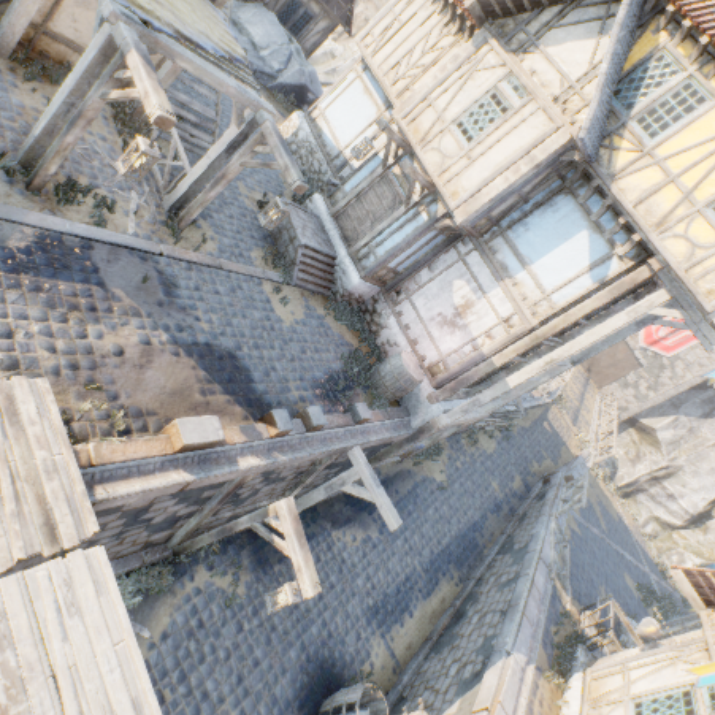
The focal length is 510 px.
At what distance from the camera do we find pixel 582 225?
1149 centimetres

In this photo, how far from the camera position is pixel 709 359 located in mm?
39354

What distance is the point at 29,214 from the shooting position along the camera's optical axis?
7.47 metres

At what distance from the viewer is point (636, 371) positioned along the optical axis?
137 feet

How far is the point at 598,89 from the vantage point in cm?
975

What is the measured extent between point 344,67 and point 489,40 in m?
43.0

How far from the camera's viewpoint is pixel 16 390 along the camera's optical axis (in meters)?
5.85

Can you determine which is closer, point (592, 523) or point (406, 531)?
point (406, 531)

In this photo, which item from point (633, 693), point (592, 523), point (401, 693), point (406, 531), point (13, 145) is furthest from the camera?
point (592, 523)

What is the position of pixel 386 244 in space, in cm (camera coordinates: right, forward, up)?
(76, 1326, 303)

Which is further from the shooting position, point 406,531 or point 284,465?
point 406,531

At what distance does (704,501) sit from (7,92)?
46266 millimetres

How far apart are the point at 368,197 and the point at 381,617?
36.3 ft

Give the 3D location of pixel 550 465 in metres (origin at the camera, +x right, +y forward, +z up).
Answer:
(8.96, 23.94, -4.88)

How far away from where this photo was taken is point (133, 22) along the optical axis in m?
6.63

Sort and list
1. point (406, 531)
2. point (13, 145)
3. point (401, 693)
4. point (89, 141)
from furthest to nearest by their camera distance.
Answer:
point (406, 531), point (401, 693), point (89, 141), point (13, 145)

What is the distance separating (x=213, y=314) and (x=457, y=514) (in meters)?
11.8

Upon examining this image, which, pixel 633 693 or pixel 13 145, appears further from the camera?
pixel 633 693

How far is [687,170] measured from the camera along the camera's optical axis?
9.88 m

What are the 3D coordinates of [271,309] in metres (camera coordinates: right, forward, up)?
(-1.92, 11.30, 1.11)

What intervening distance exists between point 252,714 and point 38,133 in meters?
10.7

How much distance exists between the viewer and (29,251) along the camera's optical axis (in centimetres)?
723

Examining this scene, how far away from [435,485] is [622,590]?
8.61 m
